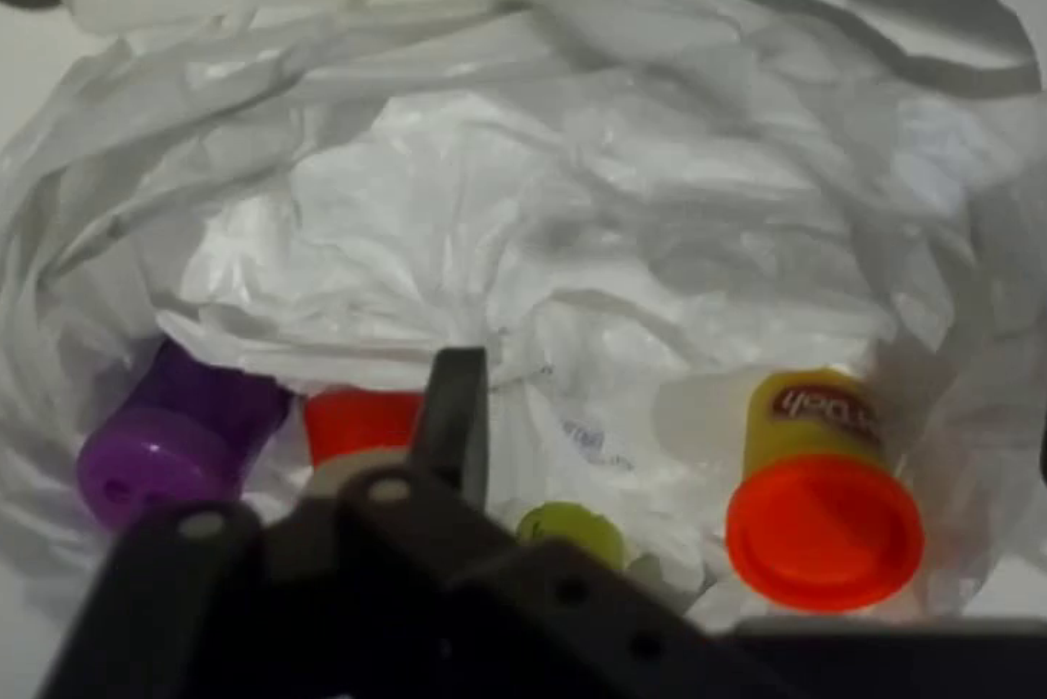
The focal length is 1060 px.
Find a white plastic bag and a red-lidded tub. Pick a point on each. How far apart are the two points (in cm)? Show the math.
White plastic bag: at (581, 163), depth ~ 28.3 cm
Red-lidded tub: at (825, 533), depth ~ 27.6 cm
Offset across the image ~ 11.6 cm
Depth offset = 28.3 - 27.6 = 0.7 cm
Straight-line distance = sqrt(offset across the image**2 + depth offset**2) = sqrt(11.6**2 + 0.7**2) = 11.6 cm
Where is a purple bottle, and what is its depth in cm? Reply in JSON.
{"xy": [172, 435], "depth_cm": 29.3}
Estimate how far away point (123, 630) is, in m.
0.092
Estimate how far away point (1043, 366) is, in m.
0.233
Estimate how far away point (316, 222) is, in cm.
30.8
